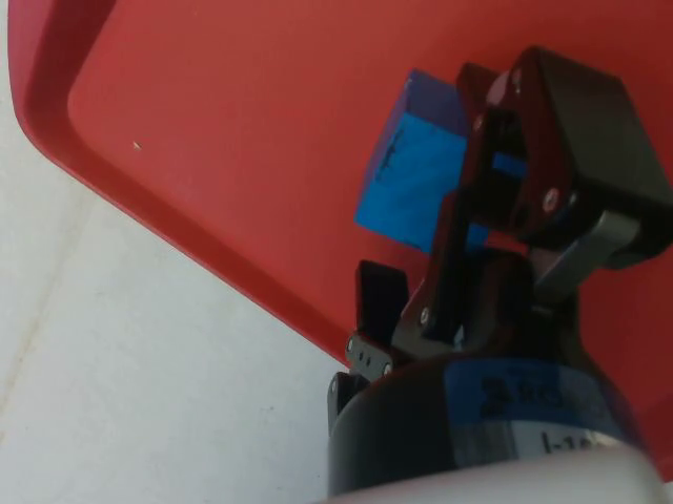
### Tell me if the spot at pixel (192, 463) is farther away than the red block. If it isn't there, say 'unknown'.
unknown

